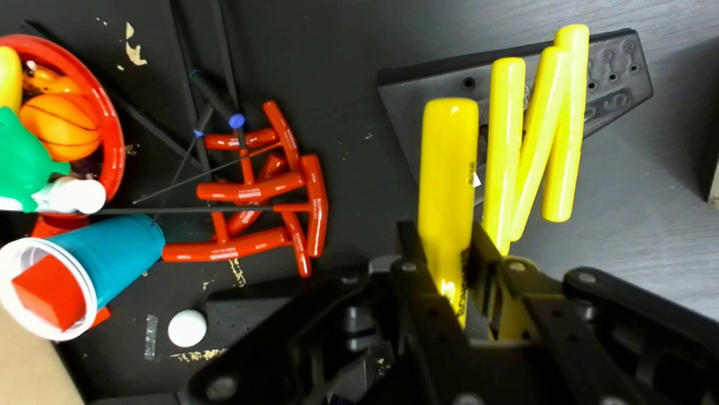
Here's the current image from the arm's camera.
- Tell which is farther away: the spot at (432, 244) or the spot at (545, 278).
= spot at (432, 244)
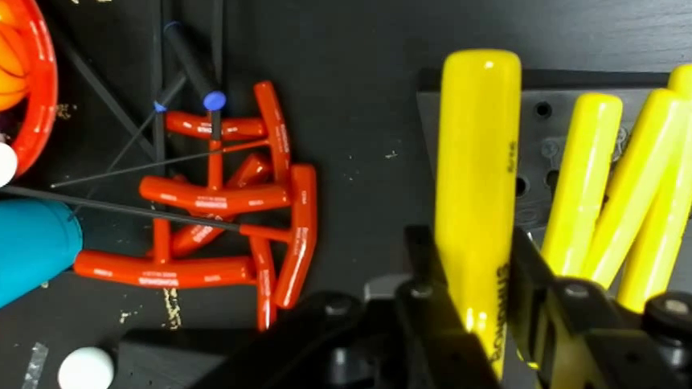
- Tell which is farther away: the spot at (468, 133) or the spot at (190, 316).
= spot at (190, 316)
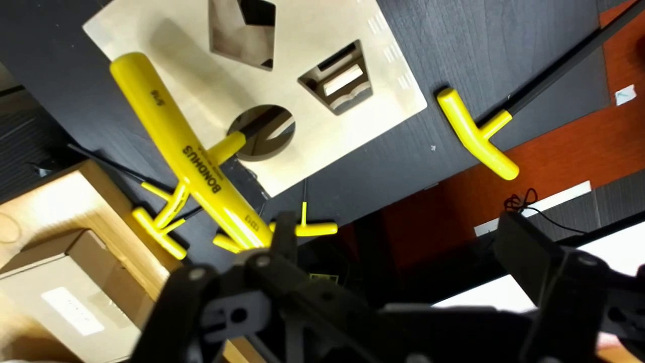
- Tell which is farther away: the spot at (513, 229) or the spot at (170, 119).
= spot at (170, 119)
